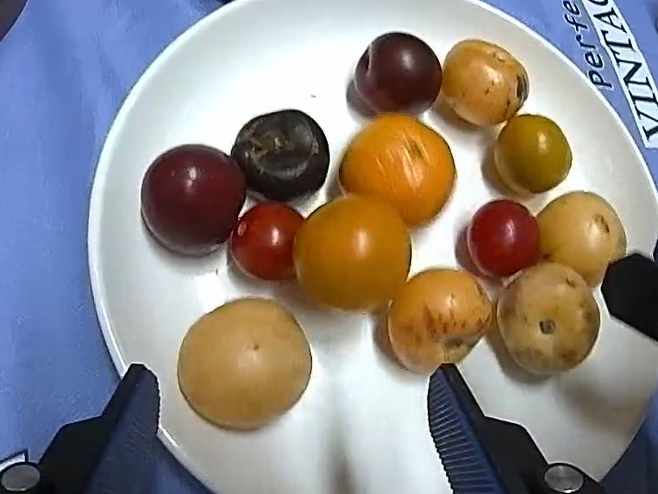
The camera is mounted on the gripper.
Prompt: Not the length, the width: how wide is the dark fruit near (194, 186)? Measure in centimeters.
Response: 4 cm.

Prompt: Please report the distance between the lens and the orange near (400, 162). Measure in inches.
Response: 8 in.

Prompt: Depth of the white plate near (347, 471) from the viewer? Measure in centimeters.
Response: 19 cm.

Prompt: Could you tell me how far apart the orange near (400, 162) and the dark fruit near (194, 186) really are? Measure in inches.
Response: 3 in.

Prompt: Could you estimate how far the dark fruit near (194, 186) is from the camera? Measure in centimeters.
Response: 18 cm.

